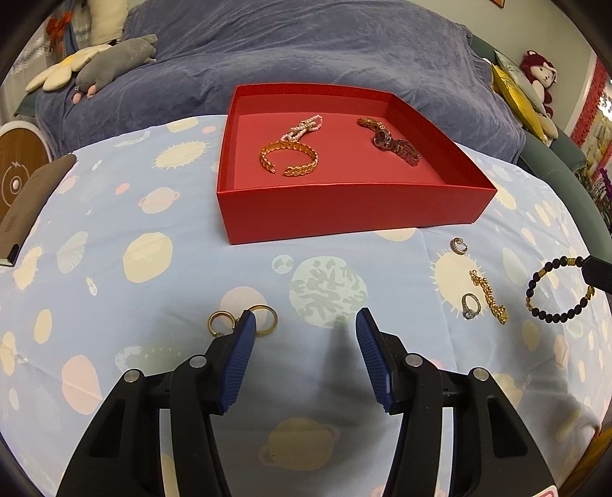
**Question:** Tell me: the spot at (103,279) or the spot at (370,174), which is nearer the camera?
**Answer:** The spot at (103,279)

**Question:** Tell me: the spot at (210,298) or the spot at (349,145), which is nearer the camera?
**Answer:** The spot at (210,298)

**Question:** Tell me: the spot at (271,380) or the spot at (498,187), which is nearer the camera?
**Answer:** The spot at (271,380)

**Question:** How far is the spot at (387,153) from me, looking through this camera, in centimetres? No need to be exact.
**Answer:** Around 26 cm

